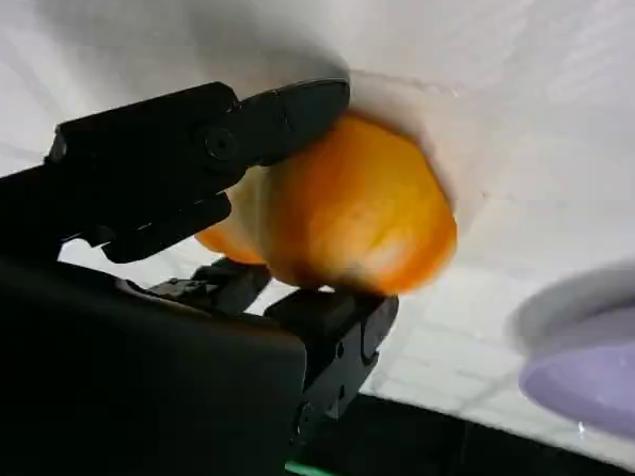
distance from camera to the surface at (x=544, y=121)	0.114 metres
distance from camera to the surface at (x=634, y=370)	0.221 metres
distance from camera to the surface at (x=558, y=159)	0.124 metres
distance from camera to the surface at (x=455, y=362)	0.306 metres
